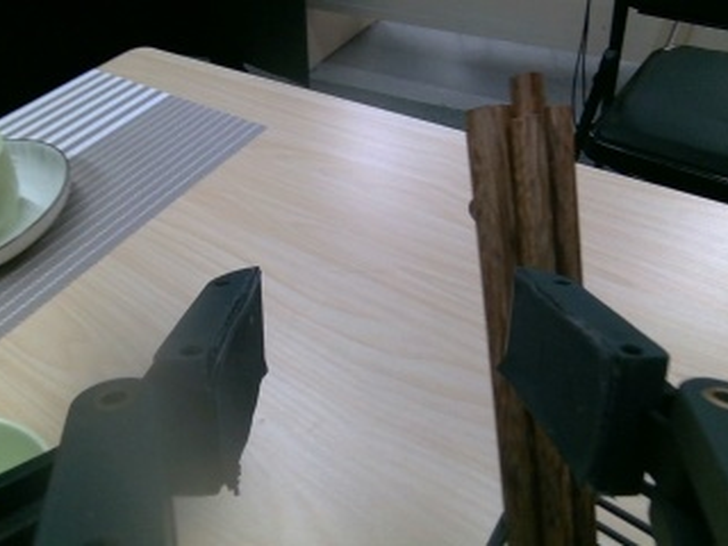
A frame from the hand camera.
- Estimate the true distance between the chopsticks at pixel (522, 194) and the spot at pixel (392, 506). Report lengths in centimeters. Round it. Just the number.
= 19
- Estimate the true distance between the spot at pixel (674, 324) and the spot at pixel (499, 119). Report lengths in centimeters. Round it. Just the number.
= 26
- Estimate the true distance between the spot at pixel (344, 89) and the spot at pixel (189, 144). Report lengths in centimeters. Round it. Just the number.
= 146
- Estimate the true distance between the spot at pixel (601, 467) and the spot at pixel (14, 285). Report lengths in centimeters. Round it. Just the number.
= 43
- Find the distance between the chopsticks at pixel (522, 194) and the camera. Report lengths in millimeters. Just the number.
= 120
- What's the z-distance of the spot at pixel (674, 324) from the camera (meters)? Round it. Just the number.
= 0.31
